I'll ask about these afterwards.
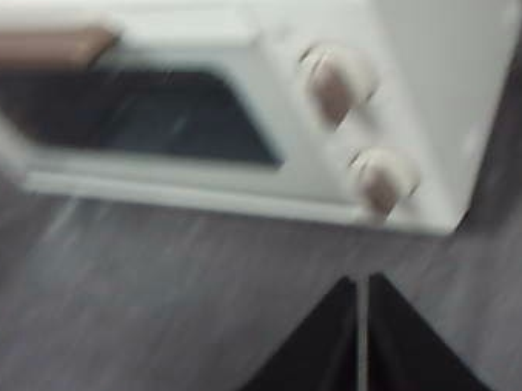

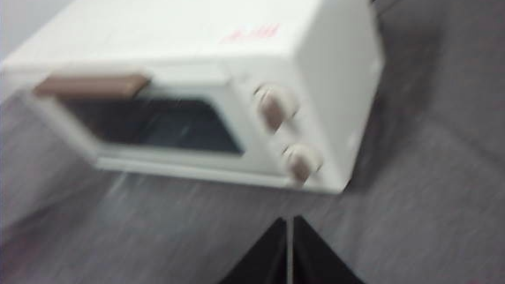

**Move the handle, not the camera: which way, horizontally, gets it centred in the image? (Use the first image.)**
Right

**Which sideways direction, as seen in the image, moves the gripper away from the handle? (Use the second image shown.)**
Right

